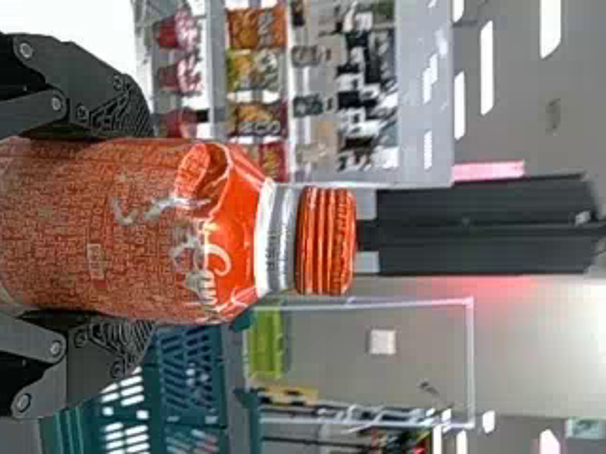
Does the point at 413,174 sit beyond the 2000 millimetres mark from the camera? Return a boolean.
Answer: False
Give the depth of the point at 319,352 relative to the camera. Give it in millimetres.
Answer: 2268 millimetres.
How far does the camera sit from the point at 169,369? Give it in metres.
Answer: 0.531 metres.
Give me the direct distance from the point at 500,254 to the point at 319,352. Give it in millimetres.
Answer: 1214 millimetres.
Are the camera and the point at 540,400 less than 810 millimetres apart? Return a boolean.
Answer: False
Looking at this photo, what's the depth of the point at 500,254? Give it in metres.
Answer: 1.391 metres.
